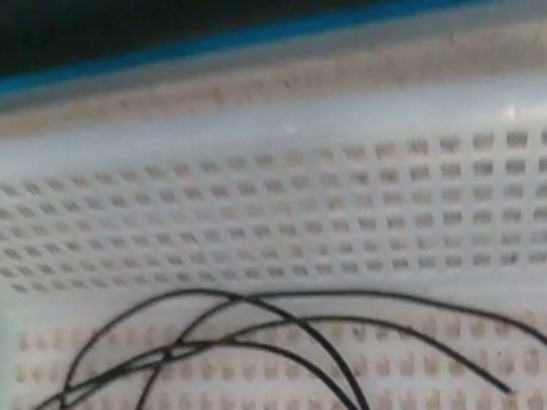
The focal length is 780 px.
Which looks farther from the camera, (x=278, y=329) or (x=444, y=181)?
(x=278, y=329)

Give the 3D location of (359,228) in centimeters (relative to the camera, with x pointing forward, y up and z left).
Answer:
(31.6, -1.0, -3.3)

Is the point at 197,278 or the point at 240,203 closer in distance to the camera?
the point at 240,203

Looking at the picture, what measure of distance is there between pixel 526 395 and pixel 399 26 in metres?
0.189

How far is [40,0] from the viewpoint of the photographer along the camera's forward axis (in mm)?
404

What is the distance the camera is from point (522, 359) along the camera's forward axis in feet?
1.039

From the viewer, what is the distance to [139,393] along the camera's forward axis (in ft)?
1.123

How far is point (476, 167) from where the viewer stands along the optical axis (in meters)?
0.285

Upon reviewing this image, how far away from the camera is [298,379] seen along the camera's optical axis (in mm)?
331

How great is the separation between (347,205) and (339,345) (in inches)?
2.58

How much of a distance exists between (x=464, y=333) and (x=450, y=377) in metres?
0.019

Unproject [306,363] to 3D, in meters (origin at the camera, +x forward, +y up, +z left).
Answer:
(0.330, -0.067, -0.013)

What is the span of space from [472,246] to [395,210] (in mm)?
38

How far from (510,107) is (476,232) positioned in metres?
0.069

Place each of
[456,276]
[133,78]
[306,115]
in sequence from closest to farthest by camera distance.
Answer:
1. [306,115]
2. [456,276]
3. [133,78]

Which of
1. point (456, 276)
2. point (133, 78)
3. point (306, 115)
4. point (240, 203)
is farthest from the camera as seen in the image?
point (133, 78)

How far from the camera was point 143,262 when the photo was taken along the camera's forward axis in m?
0.343

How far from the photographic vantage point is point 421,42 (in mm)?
390

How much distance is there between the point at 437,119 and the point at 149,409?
0.176m

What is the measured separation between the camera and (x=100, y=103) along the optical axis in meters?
0.427

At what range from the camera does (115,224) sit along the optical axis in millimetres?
322

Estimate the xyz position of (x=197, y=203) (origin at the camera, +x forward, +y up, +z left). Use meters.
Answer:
(0.310, 0.001, 0.031)
